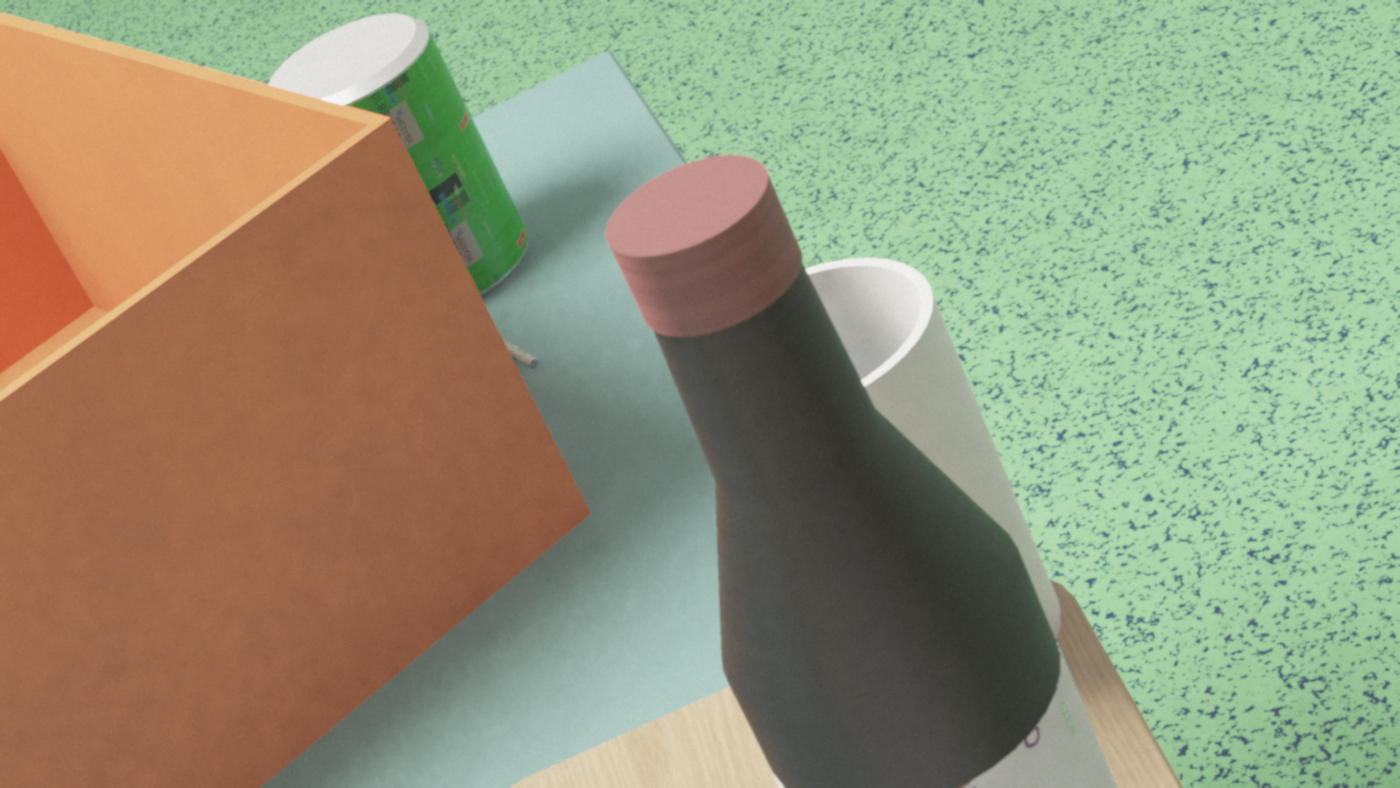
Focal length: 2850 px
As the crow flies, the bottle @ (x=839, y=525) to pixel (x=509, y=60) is 2507 mm.
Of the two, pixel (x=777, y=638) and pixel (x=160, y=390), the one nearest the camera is pixel (x=777, y=638).
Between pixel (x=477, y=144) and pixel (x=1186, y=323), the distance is 1036 mm.
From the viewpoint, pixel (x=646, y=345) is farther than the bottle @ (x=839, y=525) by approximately 598 mm.
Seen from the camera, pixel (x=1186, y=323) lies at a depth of 2103 mm.
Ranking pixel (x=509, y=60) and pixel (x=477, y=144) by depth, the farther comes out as pixel (x=509, y=60).
